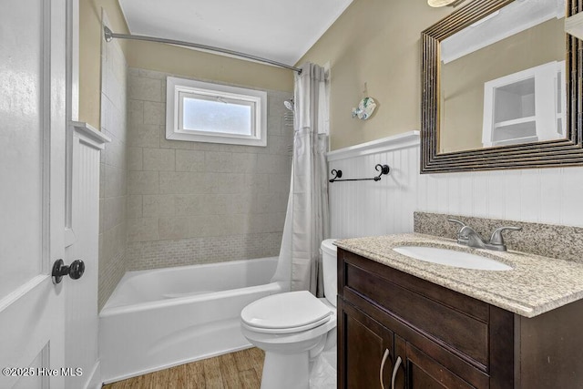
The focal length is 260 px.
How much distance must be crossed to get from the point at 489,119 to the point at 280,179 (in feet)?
6.61

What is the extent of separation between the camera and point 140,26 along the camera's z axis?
219 cm

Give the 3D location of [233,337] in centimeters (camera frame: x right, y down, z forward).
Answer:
(-42, 105, 189)

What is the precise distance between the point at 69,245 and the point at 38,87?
713 millimetres

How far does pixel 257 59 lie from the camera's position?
214 centimetres

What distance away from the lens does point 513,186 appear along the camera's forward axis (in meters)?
1.00

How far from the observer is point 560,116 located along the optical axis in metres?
0.86

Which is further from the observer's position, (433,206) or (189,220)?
(189,220)

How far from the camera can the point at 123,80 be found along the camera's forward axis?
2.11 metres

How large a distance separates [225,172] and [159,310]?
1356mm

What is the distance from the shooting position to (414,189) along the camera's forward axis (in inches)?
55.4

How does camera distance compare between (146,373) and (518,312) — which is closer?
(518,312)

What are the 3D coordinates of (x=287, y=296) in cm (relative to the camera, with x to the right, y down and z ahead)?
(-3, 64, 162)

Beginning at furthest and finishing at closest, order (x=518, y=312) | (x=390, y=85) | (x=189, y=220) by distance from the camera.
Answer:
(x=189, y=220) > (x=390, y=85) > (x=518, y=312)

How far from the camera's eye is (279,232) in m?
2.84

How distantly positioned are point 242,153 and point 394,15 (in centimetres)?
172

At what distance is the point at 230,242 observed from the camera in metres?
2.63

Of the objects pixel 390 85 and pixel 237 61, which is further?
pixel 237 61

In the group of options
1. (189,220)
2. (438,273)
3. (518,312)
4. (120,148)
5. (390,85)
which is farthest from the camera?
(189,220)

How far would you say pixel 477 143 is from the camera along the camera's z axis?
110 centimetres

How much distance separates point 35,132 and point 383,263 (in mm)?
1070

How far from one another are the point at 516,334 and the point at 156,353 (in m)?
1.94

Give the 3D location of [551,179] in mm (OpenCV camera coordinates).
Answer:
(909, -51, 901)
